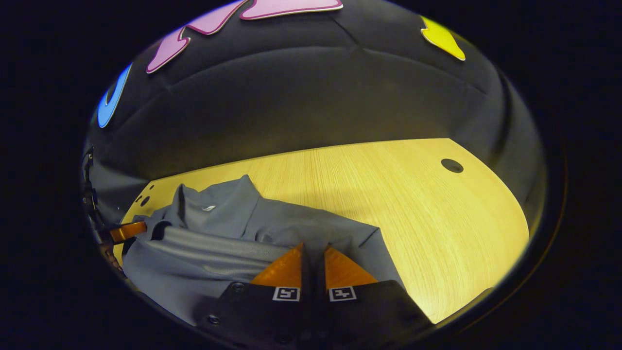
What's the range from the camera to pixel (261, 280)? 7.6 centimetres
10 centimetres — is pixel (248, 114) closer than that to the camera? Nope
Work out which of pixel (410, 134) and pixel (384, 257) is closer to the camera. Pixel (384, 257)
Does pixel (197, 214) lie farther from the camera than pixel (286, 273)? Yep
